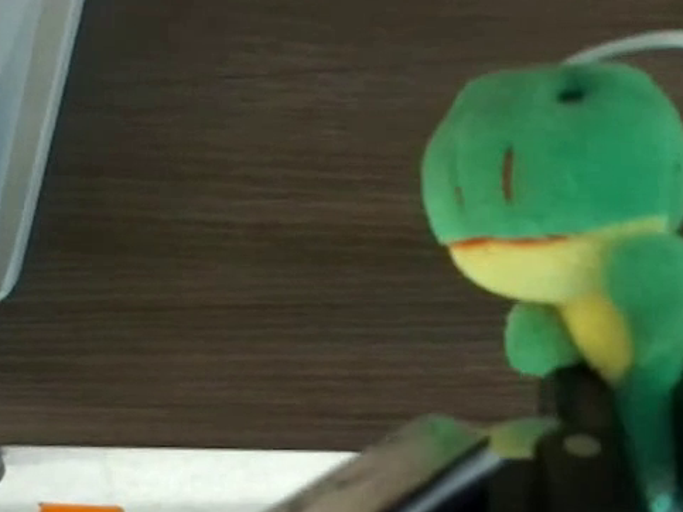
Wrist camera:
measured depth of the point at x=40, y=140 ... 10 in
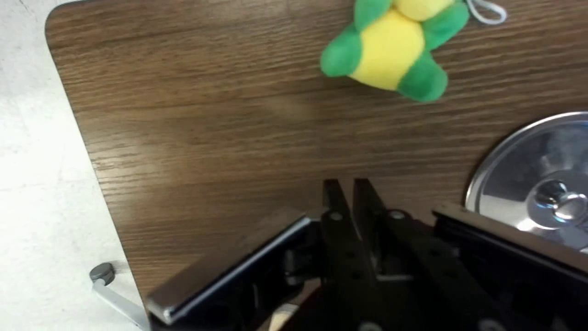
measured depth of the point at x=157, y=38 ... 7 in
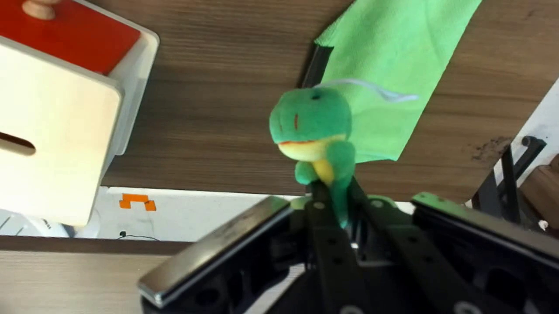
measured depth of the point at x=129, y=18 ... 11 in
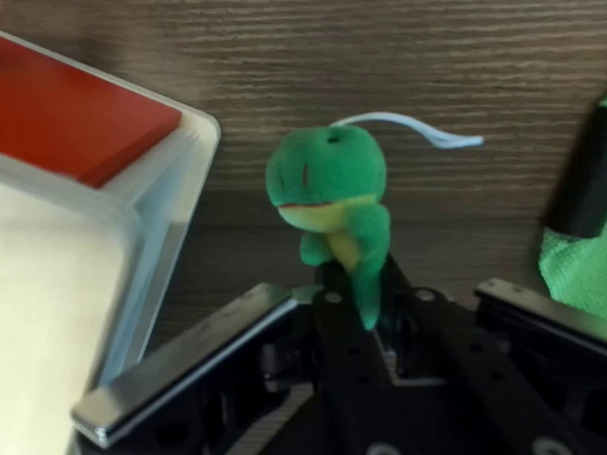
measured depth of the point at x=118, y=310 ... 3 in
